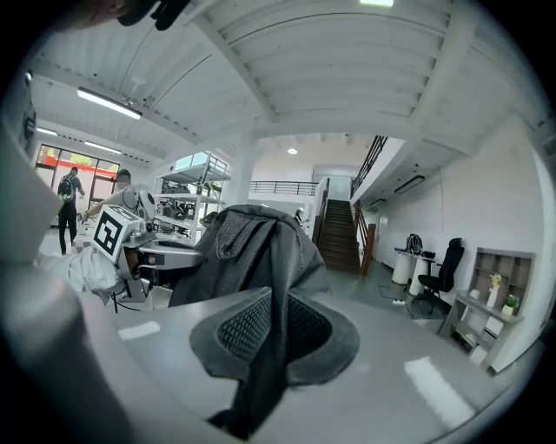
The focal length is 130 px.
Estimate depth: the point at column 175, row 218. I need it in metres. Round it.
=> 1.9 meters
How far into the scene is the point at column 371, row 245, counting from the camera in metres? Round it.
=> 2.8 meters
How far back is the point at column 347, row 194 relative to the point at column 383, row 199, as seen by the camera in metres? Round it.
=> 3.7 meters
